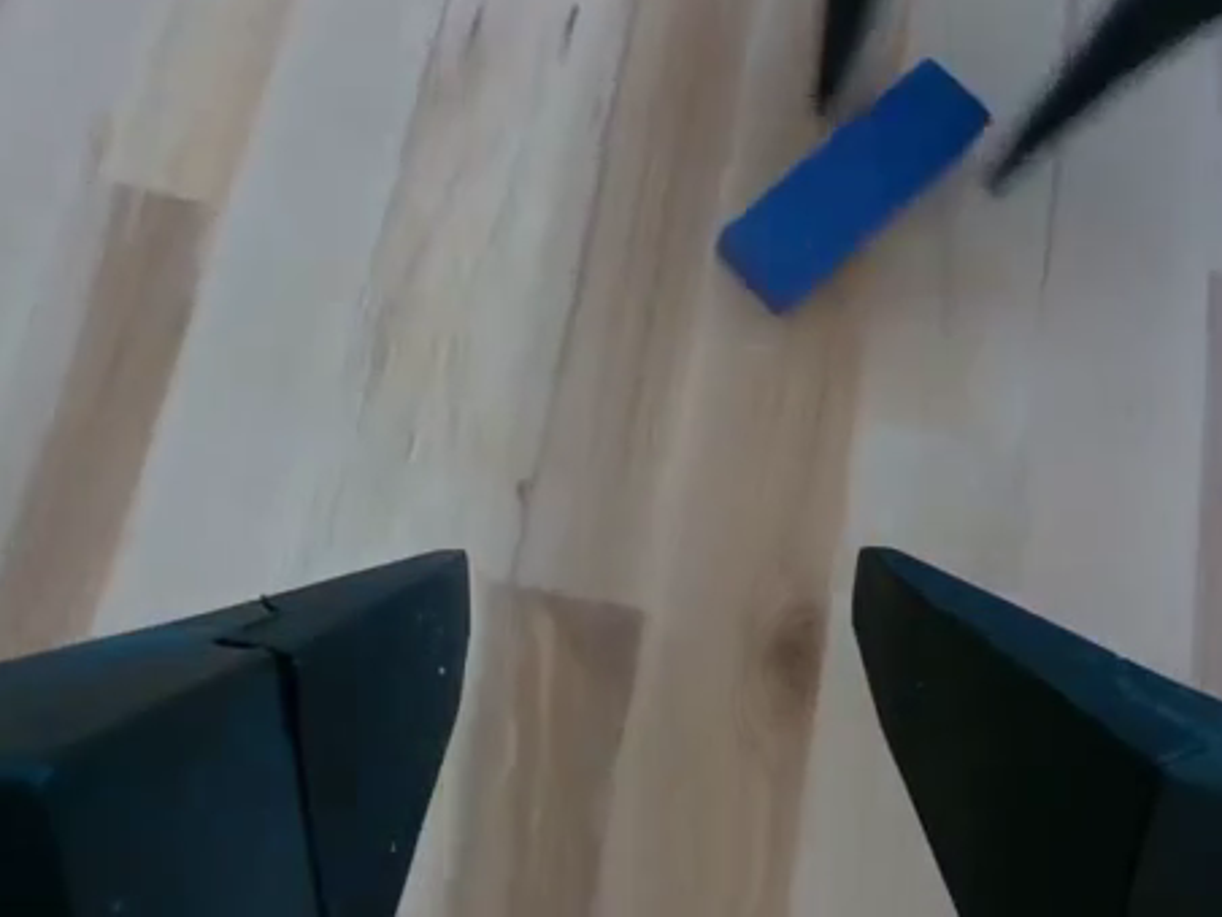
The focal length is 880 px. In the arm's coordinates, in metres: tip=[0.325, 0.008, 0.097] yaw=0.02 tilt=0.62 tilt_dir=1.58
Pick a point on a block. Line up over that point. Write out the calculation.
Block: pixel (785, 244)
Where the gripper would land: (623, 636)
Error right in the picture ≈ 0.041 m
Error up in the picture ≈ 0.095 m
Picture right, in the arm's axes = (cos(yaw), sin(yaw)) = (cos(0.02), sin(0.02)) = (1.000, 0.020)
Picture up, in the arm's axes = (-sin(yaw), cos(yaw)) = (-0.020, 1.000)
Move = error right × picture right + error up × picture up = 0.041 × (1.000, 0.020) + 0.095 × (-0.020, 1.000) = (0.039, 0.096) m
Goal = tip + move = (0.325, 0.008) + (0.039, 0.096) = (0.364, 0.104) m
Distance to move = √(0.039² + 0.096²) = 0.104 m
Lined up before moving (within 0.02 m)? 0.104 ≥ 0.02, so no
